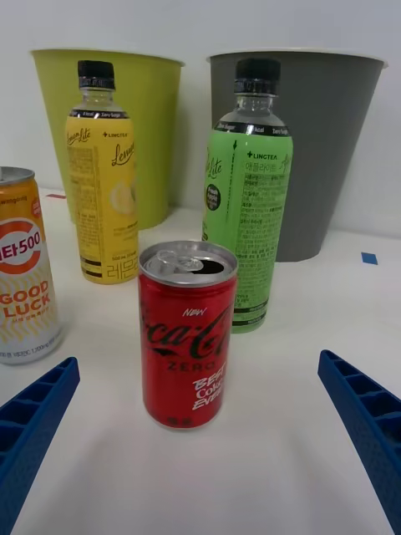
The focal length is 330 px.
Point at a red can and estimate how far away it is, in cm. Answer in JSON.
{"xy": [187, 303], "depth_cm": 15.4}
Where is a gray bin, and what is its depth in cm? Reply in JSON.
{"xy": [325, 106], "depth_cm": 33.0}
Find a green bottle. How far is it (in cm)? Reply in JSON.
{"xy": [250, 159], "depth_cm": 21.8}
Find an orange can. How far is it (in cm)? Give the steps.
Position in the image: (28, 311)
Endpoints: (30, 170), (30, 361)
Span in the image = 361 - 170 = 191 px
Real span ≈ 13.4 cm
Distance from the camera = focal length · real span / span in the image = 330 · 13.4 / 191 = 23.2 cm
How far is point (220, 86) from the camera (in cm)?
36.9
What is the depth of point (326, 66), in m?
0.31
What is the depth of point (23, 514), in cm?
15.5
